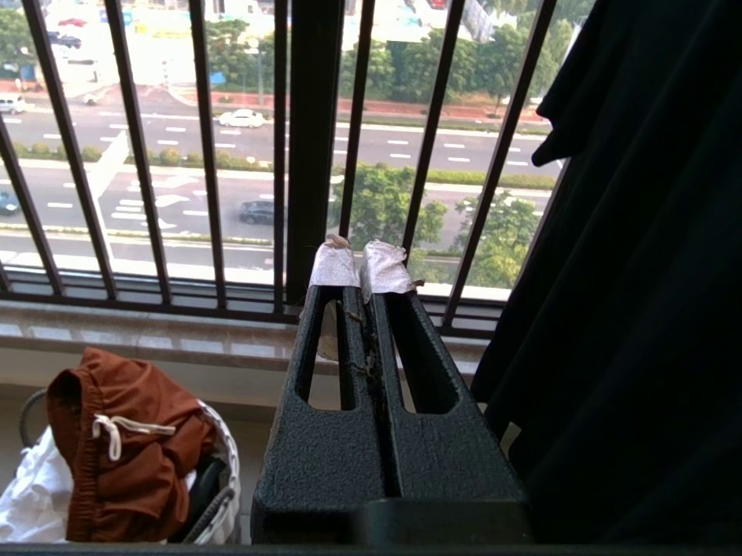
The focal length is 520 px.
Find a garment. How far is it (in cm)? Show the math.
Location: (118, 401)
Endpoints: (57, 444), (213, 444)
Size in the image = 213 - 57 = 156 px
Real size ≈ 24.7 cm
Depth = focal length × real size / size in the image = 520 × 24.7 / 156 = 82.3 cm
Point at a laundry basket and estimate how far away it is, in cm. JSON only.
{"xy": [215, 527], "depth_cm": 80.7}
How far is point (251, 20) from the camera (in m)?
0.784
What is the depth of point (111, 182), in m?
1.007
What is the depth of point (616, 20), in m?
0.447
